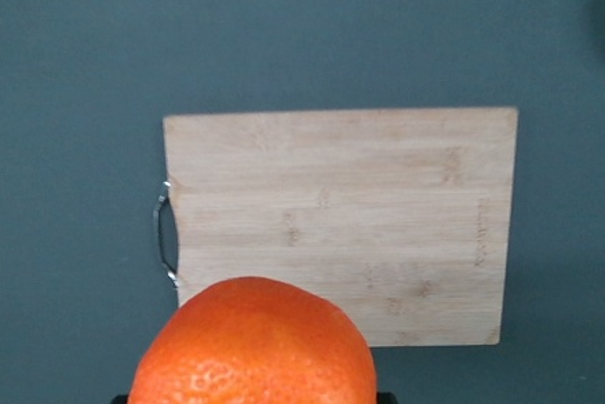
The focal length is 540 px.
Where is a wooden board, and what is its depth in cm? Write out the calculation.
Location: (375, 210)
Edge pixels: (178, 230), (507, 225)
Apparent size = √((507 - 178)² + (230 - 225)²) = 329 px
Physical size ≈ 32.4 cm
Distance = focal length · physical size / apparent size = 540 · 32.4 / 329 = 53.2 cm
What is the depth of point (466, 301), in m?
0.542
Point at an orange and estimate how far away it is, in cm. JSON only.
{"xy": [252, 403], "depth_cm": 12.4}
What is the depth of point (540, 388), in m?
0.579
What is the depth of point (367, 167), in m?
0.510
